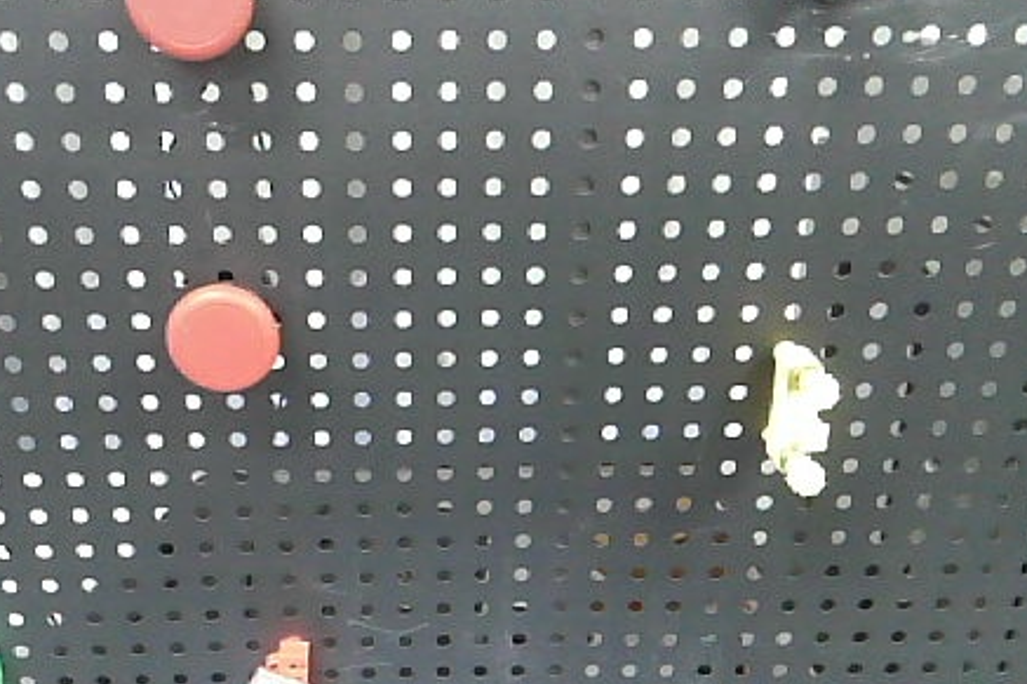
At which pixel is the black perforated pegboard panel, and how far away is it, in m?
(182, 447), 0.439 m
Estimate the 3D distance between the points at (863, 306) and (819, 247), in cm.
3.0
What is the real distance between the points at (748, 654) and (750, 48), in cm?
24.0
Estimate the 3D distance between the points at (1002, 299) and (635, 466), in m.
0.146
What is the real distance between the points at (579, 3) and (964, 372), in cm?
20.1
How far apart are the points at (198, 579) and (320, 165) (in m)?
0.171
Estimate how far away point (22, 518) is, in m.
0.451
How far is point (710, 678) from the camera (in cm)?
49.1
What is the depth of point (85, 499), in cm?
44.7
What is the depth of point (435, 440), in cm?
44.4
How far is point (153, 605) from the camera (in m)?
0.469
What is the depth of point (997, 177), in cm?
40.5
